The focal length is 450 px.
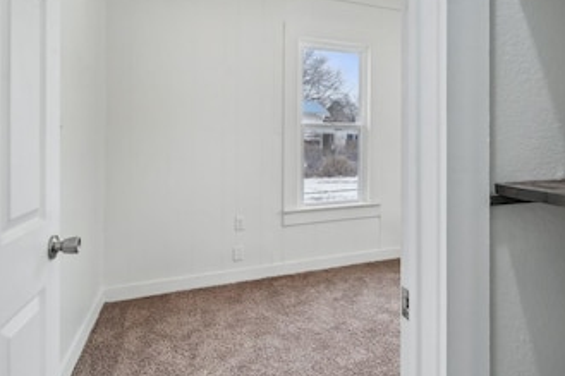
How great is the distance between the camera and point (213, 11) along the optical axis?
352cm

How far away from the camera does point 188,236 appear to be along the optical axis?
3718mm

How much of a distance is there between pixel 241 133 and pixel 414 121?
3.03 metres

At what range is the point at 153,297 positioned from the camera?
12.0 ft

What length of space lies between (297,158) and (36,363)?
273 cm

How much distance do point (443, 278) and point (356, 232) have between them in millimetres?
3450

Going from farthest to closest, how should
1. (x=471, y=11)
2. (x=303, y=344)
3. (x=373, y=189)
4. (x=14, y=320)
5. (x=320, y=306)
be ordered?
(x=373, y=189) > (x=320, y=306) > (x=303, y=344) > (x=14, y=320) > (x=471, y=11)

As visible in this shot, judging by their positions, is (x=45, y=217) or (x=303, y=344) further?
(x=303, y=344)

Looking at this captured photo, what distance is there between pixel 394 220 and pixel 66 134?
111 inches

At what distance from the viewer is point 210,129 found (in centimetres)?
365

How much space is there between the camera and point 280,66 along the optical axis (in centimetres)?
372

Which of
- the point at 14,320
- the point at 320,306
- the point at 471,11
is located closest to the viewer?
the point at 471,11

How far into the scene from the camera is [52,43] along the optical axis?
1346mm

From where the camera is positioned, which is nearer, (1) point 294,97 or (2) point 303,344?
(2) point 303,344

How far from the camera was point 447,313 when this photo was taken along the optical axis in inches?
29.1

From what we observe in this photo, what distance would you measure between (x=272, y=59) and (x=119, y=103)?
116 centimetres

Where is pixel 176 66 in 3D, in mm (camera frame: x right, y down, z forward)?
(-767, -943, 3524)

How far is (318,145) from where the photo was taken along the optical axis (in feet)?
13.0

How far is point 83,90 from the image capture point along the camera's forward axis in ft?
9.25

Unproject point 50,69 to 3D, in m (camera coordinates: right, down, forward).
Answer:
(-0.60, -0.33, 1.34)

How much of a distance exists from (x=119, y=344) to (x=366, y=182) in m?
2.22

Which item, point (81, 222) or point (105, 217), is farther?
point (105, 217)

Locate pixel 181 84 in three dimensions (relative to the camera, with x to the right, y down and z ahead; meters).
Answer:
(-0.73, -0.80, 3.55)
